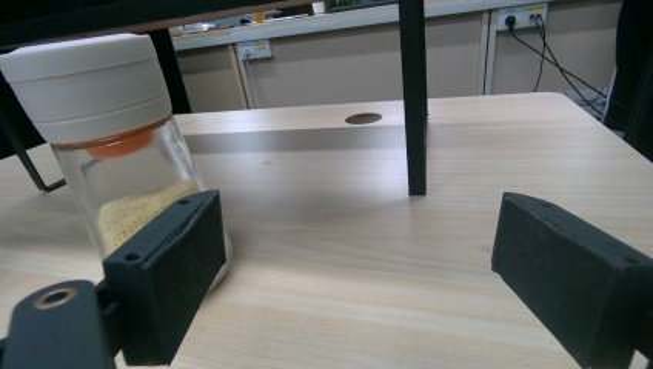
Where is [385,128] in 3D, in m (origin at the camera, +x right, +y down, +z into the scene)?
(0.065, -0.061, 0.365)

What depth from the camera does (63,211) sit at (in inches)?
11.12

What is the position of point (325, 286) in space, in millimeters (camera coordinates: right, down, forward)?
(0, 51, 167)

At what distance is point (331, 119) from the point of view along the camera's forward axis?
1.375ft

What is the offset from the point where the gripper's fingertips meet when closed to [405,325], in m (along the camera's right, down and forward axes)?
(0.025, 0.053, 0.029)

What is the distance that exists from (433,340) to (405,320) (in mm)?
14

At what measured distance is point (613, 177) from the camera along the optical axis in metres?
0.232

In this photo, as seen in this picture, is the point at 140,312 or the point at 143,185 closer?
the point at 140,312

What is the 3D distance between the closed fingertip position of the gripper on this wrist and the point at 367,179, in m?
0.155

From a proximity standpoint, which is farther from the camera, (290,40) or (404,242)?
(290,40)

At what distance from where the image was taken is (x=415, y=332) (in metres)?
0.138

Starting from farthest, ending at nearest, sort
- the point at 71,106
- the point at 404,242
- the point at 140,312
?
the point at 404,242 → the point at 71,106 → the point at 140,312

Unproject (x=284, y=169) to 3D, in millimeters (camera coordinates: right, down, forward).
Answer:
(-38, -13, 301)

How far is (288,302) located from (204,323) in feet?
0.131

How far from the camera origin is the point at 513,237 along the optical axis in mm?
90

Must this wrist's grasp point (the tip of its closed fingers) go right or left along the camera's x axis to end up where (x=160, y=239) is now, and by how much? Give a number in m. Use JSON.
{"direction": "left", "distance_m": 0.043}

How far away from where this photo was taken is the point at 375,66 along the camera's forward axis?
136.1 cm

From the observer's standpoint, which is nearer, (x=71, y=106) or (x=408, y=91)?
(x=71, y=106)

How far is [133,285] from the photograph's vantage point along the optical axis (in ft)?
0.199

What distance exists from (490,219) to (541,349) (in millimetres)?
90

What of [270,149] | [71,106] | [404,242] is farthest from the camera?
[270,149]

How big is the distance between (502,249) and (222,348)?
118mm

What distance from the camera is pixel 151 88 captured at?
13.6cm

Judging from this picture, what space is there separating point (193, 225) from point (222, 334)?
93 millimetres

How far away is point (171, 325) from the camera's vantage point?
2.66 inches

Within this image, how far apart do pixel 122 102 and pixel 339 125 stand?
28.5 centimetres

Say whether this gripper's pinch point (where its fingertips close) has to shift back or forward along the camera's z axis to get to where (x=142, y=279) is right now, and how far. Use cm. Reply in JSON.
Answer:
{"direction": "back", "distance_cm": 5.2}
